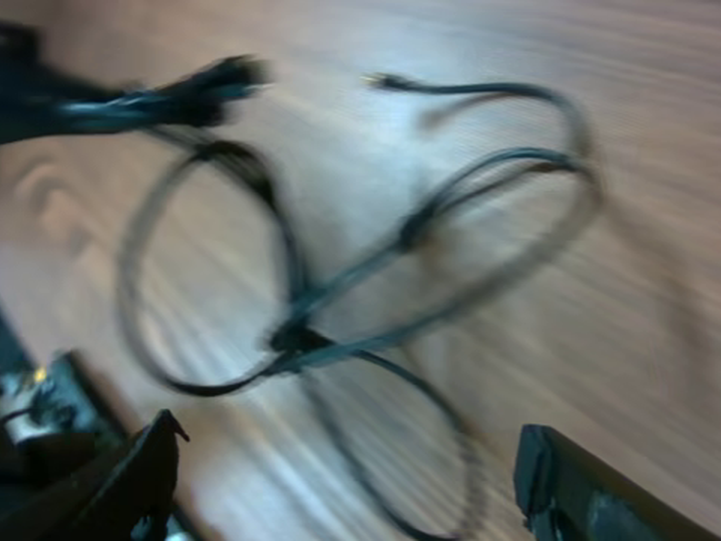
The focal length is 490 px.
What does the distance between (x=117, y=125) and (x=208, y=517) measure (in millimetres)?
339

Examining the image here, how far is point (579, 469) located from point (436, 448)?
0.260m

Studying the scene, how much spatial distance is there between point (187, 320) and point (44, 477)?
170 mm

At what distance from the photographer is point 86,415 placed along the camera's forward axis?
0.481m

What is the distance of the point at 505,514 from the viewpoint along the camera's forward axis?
29.2 cm

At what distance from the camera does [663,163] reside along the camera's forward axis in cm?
27.5

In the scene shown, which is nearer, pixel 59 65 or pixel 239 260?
pixel 239 260

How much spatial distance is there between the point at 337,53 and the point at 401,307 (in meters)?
0.226

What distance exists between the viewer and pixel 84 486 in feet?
0.216

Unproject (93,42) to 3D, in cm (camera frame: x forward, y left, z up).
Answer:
(63.4, 35.3, 30.2)

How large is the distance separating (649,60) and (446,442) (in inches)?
10.35

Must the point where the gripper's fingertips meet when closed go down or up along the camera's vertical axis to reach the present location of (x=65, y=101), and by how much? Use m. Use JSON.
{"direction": "up", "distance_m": 0.110}

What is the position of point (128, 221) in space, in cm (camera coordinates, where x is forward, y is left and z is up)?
(53.4, 25.7, 5.4)

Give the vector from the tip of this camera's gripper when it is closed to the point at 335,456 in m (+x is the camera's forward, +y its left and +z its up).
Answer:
(0.263, 0.017, -0.102)

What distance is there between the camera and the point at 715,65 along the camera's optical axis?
0.881 ft

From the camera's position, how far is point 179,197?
0.494 metres

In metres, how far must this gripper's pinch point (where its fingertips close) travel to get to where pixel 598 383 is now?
0.228

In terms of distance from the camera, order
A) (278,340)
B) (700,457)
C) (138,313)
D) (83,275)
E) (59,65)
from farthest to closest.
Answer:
(59,65) → (83,275) → (138,313) → (278,340) → (700,457)

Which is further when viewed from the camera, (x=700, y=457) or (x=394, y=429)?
(x=394, y=429)

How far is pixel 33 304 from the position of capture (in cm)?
62.1

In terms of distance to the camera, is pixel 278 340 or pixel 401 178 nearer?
pixel 401 178

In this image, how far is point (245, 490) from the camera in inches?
15.62

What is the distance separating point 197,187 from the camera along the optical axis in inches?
18.94

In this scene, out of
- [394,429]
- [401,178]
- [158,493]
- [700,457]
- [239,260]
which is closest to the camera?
[158,493]

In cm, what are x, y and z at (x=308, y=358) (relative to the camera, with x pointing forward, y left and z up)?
(38.2, 4.1, -6.9)

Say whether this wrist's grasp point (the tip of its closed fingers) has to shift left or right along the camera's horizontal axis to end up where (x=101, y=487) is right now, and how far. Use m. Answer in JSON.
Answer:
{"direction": "left", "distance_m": 0.035}

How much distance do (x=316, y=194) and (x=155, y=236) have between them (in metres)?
0.208
